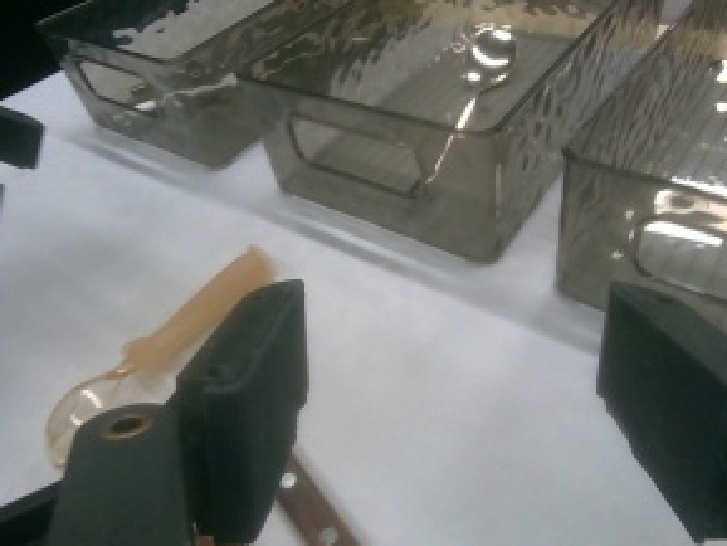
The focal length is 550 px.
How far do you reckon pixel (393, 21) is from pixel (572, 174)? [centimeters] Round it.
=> Measured point to point, pixel (393, 21) and pixel (572, 174) are 23 centimetres apart.
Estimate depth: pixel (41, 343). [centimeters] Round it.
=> The depth of pixel (41, 343) is 29 centimetres.
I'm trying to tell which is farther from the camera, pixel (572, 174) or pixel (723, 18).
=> Between pixel (572, 174) and pixel (723, 18), the more distant from the lens is pixel (723, 18).
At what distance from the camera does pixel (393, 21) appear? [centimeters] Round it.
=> The depth of pixel (393, 21) is 38 centimetres.
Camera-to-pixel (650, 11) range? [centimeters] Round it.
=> Along the camera's viewing axis, pixel (650, 11) is 34 centimetres out.
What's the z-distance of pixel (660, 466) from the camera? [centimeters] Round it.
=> Pixel (660, 466) sits 8 centimetres from the camera.
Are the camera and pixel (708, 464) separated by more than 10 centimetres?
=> No
